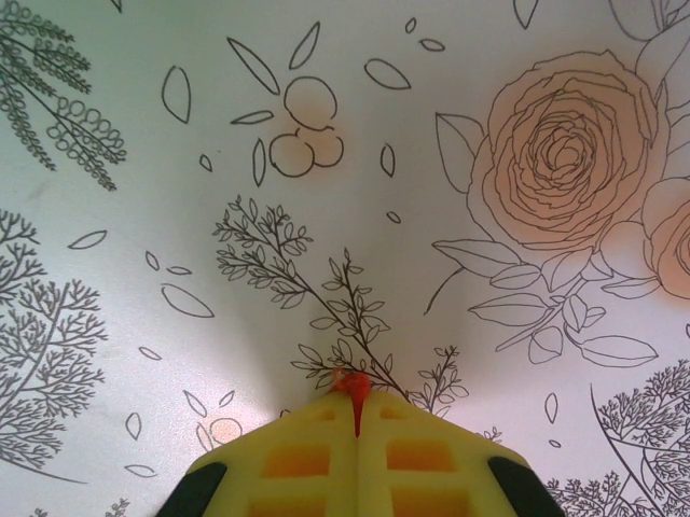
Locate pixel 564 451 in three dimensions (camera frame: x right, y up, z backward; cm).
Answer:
(5.5, -4.9, -10.6)

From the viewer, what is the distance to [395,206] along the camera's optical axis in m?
0.082

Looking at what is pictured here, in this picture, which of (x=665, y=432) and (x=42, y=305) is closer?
(x=42, y=305)

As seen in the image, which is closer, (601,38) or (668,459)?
(601,38)

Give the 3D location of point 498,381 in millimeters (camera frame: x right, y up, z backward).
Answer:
(35, -29, -97)

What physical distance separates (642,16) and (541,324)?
0.206 feet

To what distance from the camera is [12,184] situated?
7.4 cm

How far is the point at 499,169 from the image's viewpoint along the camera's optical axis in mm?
82

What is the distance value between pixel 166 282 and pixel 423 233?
0.052 m

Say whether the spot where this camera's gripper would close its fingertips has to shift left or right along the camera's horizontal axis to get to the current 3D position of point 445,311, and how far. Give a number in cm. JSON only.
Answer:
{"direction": "right", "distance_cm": 1.9}

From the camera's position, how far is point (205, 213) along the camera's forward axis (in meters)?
0.079

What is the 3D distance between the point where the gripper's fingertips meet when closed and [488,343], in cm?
3.3

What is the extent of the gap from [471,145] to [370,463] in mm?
59

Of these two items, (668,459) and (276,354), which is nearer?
(276,354)

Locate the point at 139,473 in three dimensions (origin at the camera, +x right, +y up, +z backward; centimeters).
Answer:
(-4.8, -4.9, -9.5)

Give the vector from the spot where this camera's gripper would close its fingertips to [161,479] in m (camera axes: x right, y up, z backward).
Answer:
(-0.045, -0.016, -0.002)

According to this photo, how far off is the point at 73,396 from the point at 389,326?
0.068 meters

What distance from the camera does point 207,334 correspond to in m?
0.086

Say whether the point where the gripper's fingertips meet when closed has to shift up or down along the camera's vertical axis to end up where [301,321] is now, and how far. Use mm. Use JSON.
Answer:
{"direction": "up", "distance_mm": 21}

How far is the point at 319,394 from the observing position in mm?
93

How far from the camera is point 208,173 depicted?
0.251ft

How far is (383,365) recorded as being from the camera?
0.093m

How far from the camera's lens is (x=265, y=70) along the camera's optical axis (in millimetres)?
72

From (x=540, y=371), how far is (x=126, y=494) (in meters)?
0.100
